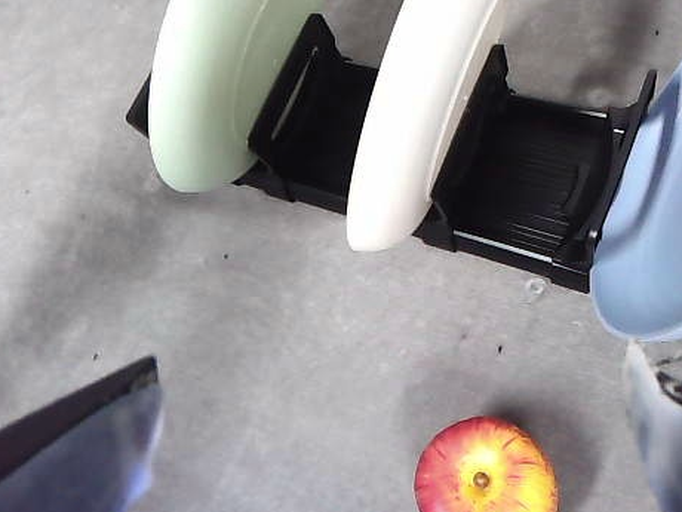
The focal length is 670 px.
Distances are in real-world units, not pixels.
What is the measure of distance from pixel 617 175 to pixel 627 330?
0.287 feet

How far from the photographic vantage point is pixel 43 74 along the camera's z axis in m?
0.65

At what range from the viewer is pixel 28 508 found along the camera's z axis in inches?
3.67

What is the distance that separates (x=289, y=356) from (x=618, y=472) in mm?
216

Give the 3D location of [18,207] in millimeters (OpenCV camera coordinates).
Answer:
(-275, -42, 603)

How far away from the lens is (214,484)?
17.52 inches

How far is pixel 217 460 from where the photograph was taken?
1.475 feet

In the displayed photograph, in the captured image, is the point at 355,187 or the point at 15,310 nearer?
the point at 355,187

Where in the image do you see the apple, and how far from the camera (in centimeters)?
(488,491), 32.2 centimeters

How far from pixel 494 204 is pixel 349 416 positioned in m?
0.17

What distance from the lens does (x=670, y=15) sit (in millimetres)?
435

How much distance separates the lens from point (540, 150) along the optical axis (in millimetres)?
431

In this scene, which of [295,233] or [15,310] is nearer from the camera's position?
[295,233]

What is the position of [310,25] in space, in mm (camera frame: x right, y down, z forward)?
(-20, -155, 453)

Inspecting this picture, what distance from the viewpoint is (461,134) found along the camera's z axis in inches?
14.93

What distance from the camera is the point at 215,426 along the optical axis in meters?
0.46

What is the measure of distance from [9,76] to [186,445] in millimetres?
421

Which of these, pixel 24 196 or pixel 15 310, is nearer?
pixel 15 310
